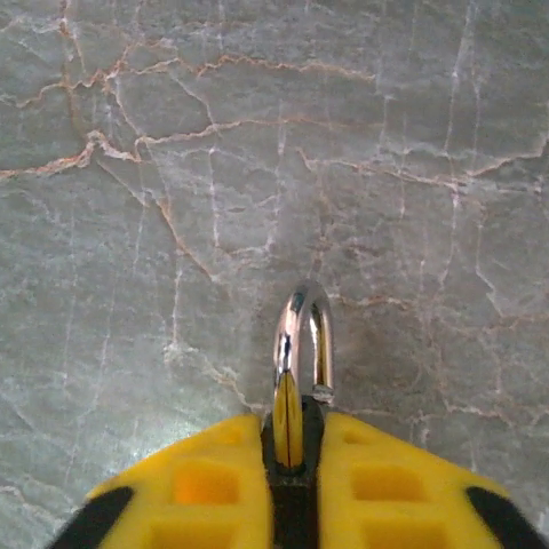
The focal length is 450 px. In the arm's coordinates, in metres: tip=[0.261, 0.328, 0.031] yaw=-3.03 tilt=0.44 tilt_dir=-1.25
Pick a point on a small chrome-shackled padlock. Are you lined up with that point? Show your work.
Small chrome-shackled padlock: pixel (288, 353)
Going straight down, the gripper lands at: (299, 438)
Error right in the image ≈ -0.002 m
Error up in the image ≈ 0.017 m
Image right, in the arm's axes = (cos(yaw), sin(yaw)) = (cos(-3.03), sin(-3.03)) = (-0.994, -0.111)
Image up, in the arm's axes = (-sin(yaw), cos(yaw)) = (0.111, -0.994)
Move = error right × image right + error up × image up = -0.002 × (-0.994, -0.111) + 0.017 × (0.111, -0.994) = (0.004, -0.017) m
New position = tip + move = (0.261, 0.328) + (0.004, -0.017) = (0.265, 0.311) m
Length of the move = √(0.004² + (-0.017)²) = 0.017 m
Lined up (within 0.02 m)? 0.017 < 0.02, so yes
